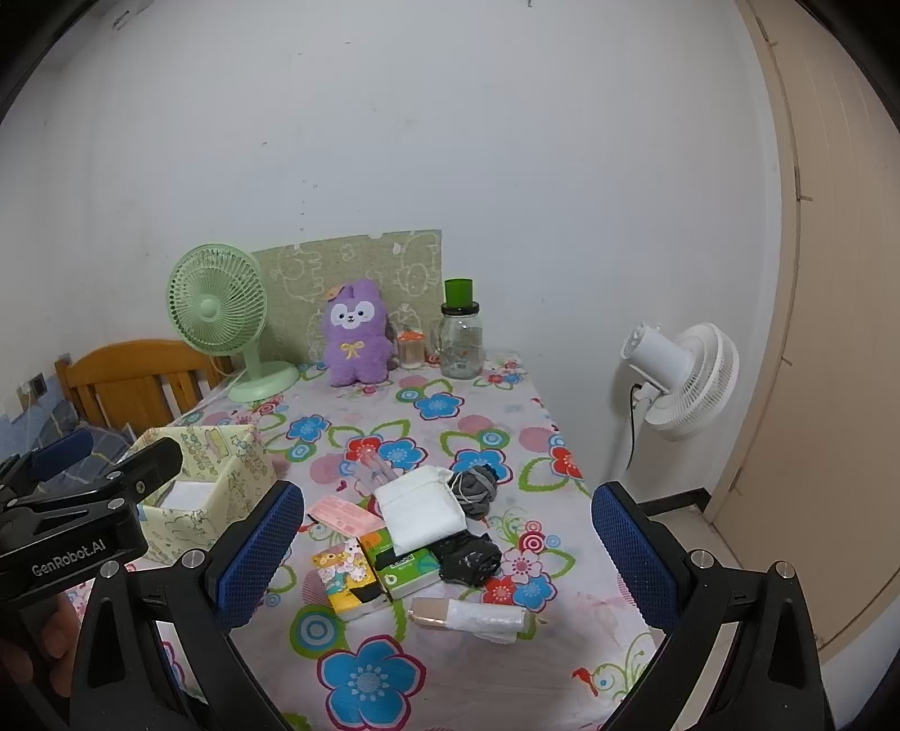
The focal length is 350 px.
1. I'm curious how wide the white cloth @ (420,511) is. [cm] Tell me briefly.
The white cloth @ (420,511): about 7.0 centimetres.
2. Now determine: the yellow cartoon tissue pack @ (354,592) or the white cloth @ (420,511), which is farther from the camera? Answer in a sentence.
The white cloth is the farther one.
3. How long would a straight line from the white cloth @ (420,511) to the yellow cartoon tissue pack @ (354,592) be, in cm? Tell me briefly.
~9.9 centimetres
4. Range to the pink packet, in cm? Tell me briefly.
Roughly 35.0 centimetres from the viewpoint.
